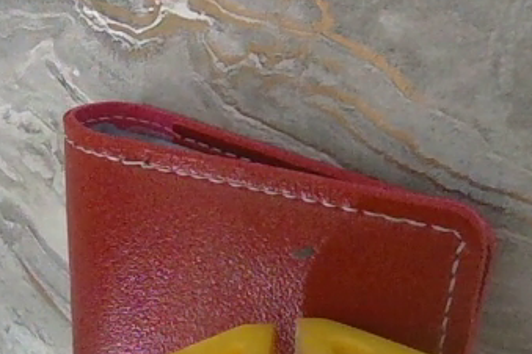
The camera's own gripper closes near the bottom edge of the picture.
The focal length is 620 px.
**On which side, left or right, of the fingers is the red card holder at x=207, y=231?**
Confirmed: left.

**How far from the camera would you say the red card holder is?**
It's roughly 9.3 centimetres from the lens.

